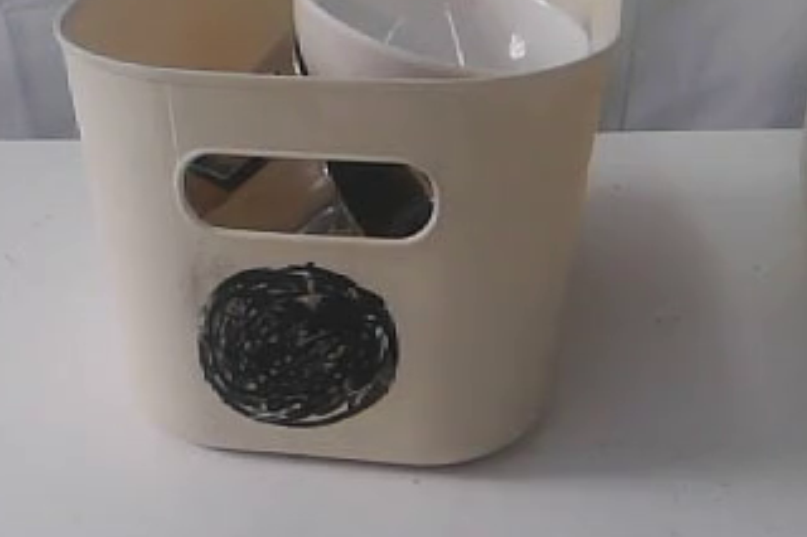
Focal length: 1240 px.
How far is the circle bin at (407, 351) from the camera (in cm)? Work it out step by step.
Actual span ≈ 15.5 cm
Edge pixels: (92, 181), (586, 181)
Span in pixels = 586 - 92 = 494 px
Distance from the camera = focal length · actual span / span in pixels = 1240 · 15.5 / 494 = 38.9 cm
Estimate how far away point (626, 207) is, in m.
0.62
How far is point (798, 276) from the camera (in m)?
0.56
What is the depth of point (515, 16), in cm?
48.3
